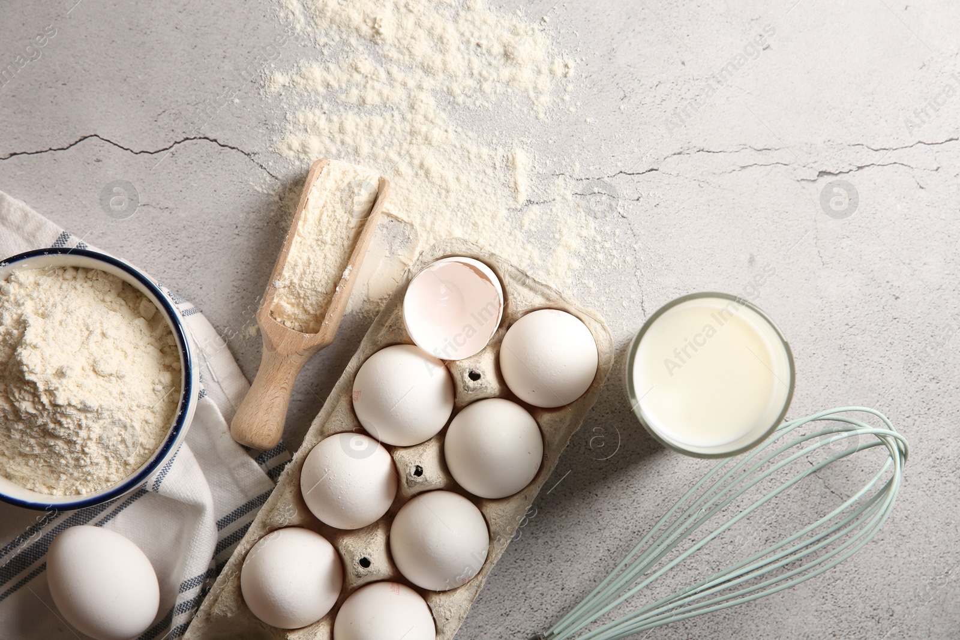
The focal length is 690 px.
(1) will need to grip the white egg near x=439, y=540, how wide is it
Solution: I'd say 42 mm.
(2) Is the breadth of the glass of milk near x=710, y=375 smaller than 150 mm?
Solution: yes
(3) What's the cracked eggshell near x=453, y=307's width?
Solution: Something like 45 mm.
